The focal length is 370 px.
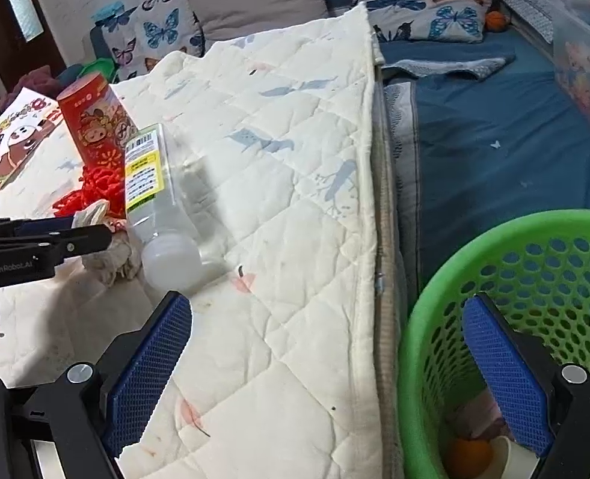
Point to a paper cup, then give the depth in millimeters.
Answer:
[504,475], 255 millimeters

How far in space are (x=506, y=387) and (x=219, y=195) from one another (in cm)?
27.1

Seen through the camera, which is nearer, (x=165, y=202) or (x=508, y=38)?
(x=165, y=202)

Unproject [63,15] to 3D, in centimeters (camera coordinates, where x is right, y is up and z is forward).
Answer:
(-152.4, 134.0, 169.7)

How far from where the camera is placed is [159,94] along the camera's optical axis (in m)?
0.526

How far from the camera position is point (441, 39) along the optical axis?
1119 mm

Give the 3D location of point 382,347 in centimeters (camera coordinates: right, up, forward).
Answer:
(4.7, -6.0, 19.4)

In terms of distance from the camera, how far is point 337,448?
15.9 centimetres

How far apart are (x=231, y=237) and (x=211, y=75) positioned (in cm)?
35.4

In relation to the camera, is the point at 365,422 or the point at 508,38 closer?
the point at 365,422

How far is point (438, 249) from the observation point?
0.586 m

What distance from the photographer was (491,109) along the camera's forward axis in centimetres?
77.7

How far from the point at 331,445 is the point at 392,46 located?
134.1cm

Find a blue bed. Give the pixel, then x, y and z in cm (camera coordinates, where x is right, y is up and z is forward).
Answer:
(492, 143), at (42.7, 20.1, 70.2)

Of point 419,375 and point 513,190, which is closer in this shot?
point 419,375

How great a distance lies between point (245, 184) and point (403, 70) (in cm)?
90.9

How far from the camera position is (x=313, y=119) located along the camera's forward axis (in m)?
0.353

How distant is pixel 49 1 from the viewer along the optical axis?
63.62 inches

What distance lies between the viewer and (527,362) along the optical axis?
0.072 m
